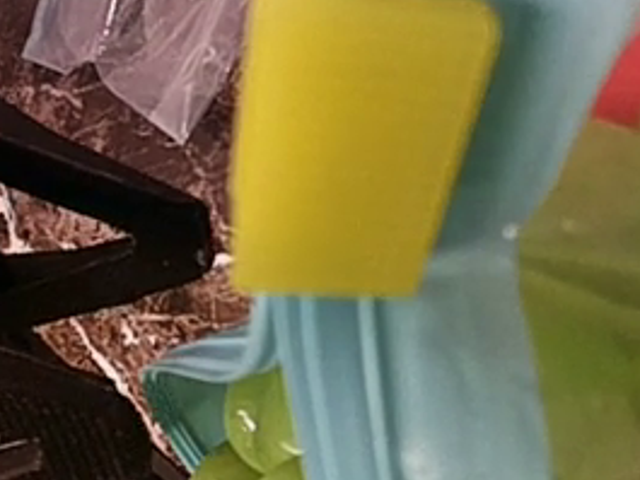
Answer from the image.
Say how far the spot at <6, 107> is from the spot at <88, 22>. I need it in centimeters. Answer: 23.5 cm
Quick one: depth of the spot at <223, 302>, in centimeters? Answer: 29.4 cm
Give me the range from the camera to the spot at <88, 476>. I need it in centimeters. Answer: 11.2 cm
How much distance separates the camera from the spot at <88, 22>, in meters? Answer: 0.364 m
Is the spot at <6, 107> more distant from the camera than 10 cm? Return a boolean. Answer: true
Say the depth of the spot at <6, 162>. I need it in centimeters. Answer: 14.3 cm
